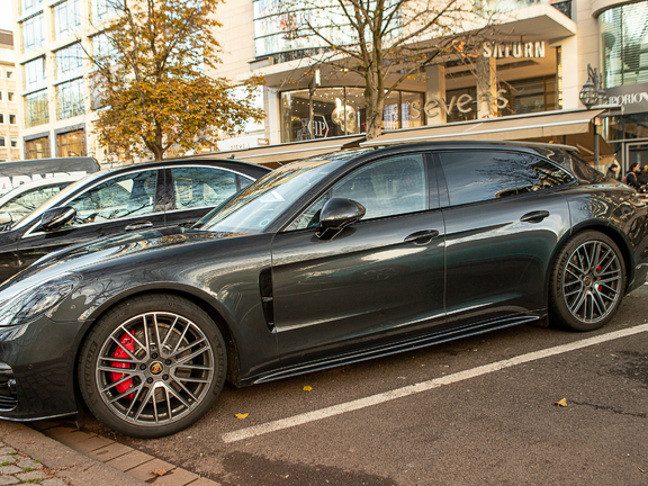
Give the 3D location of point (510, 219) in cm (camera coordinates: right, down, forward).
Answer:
(133, -16, 410)

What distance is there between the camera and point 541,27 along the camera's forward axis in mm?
19889

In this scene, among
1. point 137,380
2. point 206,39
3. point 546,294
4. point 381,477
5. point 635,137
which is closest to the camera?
point 381,477

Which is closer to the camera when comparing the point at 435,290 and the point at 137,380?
the point at 137,380

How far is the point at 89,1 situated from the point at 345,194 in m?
41.0

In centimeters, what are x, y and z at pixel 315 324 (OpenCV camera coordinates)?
(-5, 49, 342)

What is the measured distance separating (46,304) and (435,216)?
2.44m

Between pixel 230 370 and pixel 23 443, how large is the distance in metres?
1.14

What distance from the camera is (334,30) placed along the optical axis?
2102 centimetres

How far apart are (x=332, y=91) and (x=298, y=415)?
22.3m

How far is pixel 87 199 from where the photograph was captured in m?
5.37

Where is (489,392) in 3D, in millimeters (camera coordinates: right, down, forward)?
(1007, 906, 3484)

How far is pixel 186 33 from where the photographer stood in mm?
17295

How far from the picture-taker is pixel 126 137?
57.5 ft

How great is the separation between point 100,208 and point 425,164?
3.20 meters

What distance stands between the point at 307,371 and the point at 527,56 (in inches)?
794

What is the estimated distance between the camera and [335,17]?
71.2 ft

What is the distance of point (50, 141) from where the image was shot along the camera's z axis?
44.8 meters

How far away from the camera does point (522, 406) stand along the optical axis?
3.24 metres

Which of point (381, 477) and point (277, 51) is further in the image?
point (277, 51)

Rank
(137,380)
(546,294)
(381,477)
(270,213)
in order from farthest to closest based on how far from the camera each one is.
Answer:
(546,294)
(270,213)
(137,380)
(381,477)

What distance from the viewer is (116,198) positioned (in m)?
5.50

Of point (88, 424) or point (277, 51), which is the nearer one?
point (88, 424)
